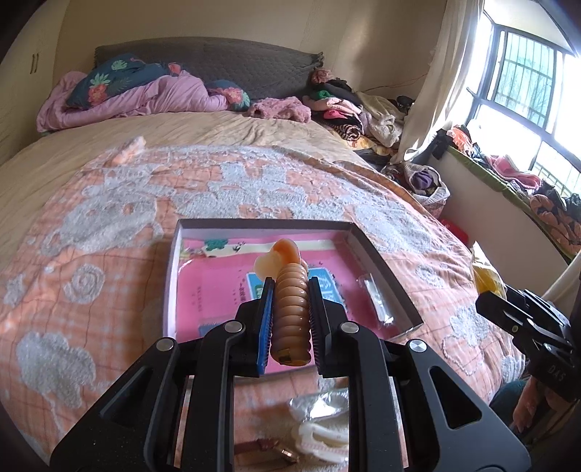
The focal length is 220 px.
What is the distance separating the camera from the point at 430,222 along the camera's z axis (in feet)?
1.881

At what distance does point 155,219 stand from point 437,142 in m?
2.100

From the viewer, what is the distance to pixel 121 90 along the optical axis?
0.817 metres

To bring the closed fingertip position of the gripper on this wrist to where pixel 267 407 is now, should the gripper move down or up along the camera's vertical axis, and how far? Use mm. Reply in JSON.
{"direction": "down", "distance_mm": 136}

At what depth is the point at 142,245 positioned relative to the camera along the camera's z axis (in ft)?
0.917

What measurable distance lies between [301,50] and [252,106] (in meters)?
1.075

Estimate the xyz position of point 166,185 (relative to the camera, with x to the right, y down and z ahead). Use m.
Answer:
(-0.267, -0.100, 0.425)

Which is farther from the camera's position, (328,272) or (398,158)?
(398,158)

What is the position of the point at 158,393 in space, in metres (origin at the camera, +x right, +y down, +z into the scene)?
(-0.037, 0.045, 0.042)

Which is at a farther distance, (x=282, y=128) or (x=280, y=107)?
(x=280, y=107)

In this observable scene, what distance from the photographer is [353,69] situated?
183.9cm

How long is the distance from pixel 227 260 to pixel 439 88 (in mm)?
1953

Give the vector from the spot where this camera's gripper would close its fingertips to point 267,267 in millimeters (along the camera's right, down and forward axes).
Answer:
(-14, -11, 15)

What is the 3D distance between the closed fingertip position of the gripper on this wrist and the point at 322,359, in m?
0.065

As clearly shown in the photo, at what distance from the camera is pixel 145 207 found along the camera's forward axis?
1.145 ft

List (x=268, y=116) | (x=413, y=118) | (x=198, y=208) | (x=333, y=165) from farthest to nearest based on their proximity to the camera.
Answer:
1. (x=413, y=118)
2. (x=268, y=116)
3. (x=333, y=165)
4. (x=198, y=208)

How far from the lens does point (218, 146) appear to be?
682mm

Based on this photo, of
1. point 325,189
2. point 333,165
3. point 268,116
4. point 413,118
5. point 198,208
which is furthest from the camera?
point 413,118

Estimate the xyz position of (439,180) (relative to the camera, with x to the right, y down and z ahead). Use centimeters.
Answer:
(113.0, -38.8, 138.9)

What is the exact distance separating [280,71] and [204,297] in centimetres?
199.1

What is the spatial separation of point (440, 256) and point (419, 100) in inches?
65.19

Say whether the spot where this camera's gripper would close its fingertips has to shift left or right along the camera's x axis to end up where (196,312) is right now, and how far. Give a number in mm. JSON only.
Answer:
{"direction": "left", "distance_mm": 108}

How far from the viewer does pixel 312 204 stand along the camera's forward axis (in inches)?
19.86

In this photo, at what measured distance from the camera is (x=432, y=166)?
165.9 cm

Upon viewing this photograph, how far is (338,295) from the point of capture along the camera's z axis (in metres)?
0.303

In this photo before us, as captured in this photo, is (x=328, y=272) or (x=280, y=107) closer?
(x=328, y=272)

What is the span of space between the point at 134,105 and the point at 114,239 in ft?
3.889
